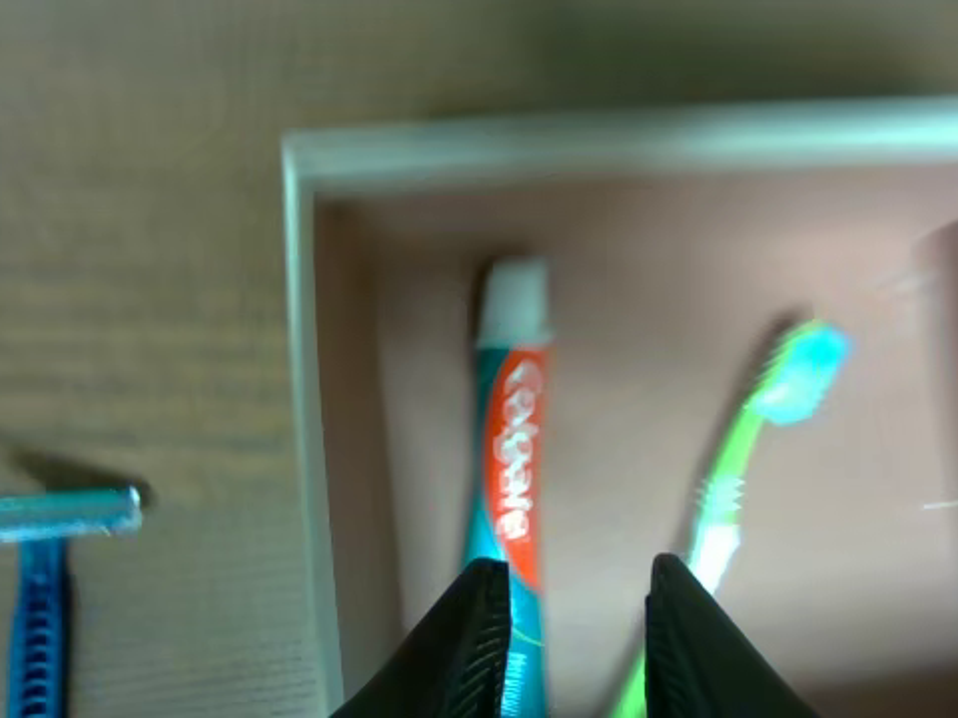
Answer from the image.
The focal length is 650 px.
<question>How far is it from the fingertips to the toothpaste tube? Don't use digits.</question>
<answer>four inches</answer>
